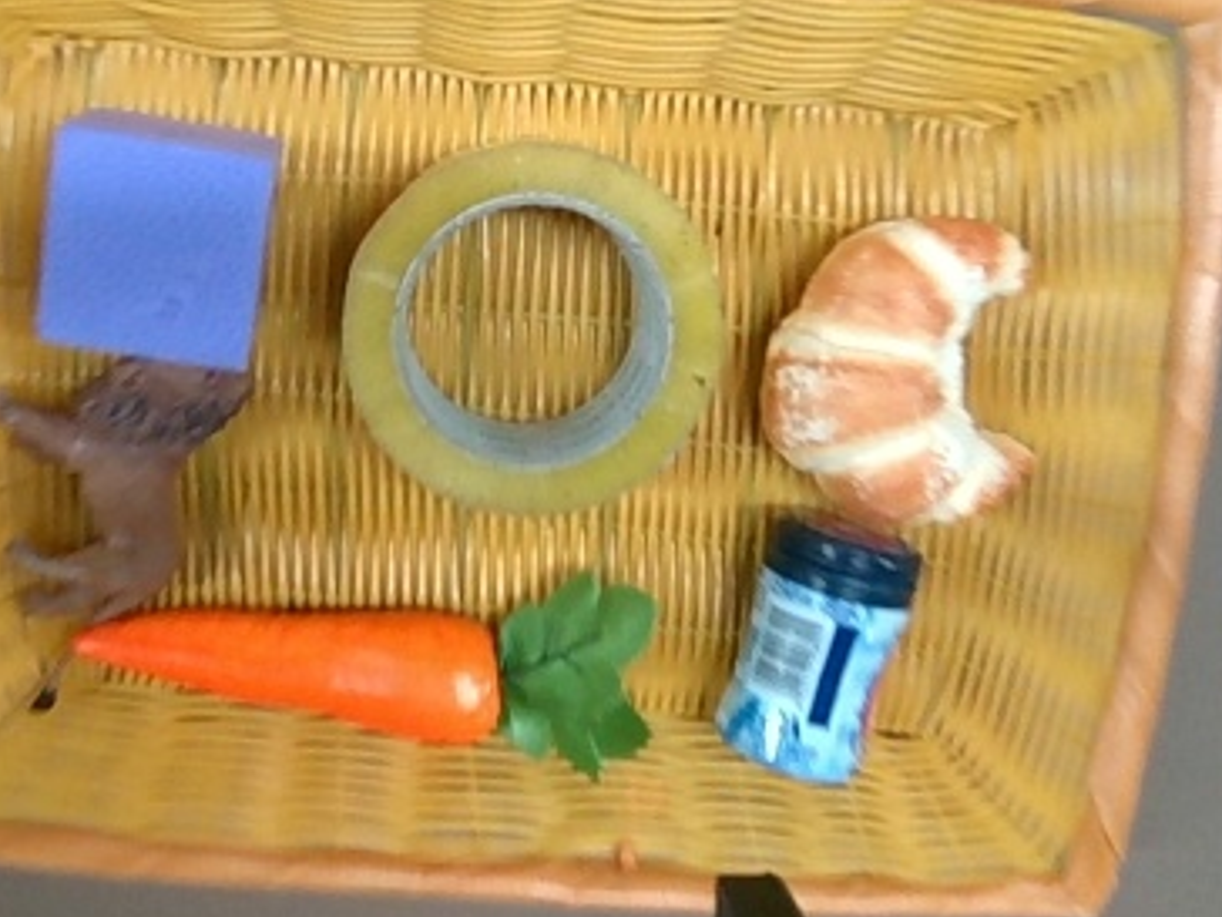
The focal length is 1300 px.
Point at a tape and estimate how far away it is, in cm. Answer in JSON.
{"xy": [569, 461], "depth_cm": 39.2}
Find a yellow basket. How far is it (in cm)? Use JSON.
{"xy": [807, 92], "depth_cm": 40.1}
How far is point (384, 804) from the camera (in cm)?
42.2
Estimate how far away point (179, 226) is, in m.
0.354
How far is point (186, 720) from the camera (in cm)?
44.0
